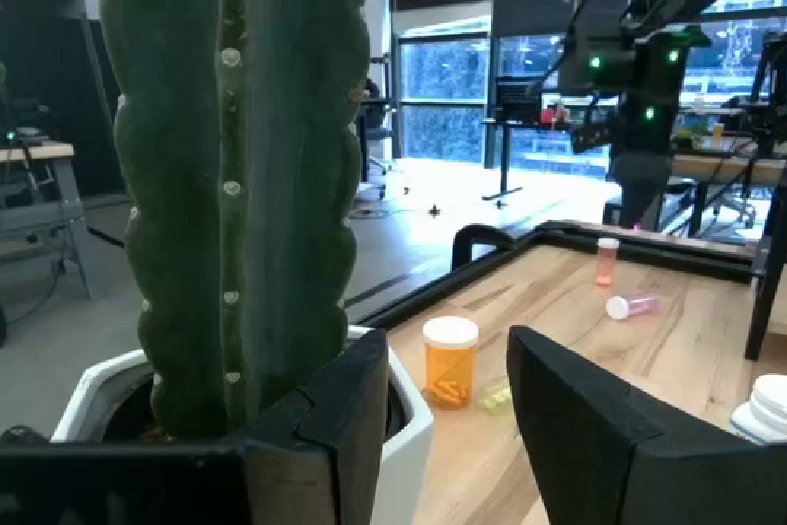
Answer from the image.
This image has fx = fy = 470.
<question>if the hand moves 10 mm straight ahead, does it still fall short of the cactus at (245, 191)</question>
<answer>yes</answer>
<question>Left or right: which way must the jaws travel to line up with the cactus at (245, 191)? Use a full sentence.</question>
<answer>To center on the cactus at (245, 191), the arm must translate left.</answer>
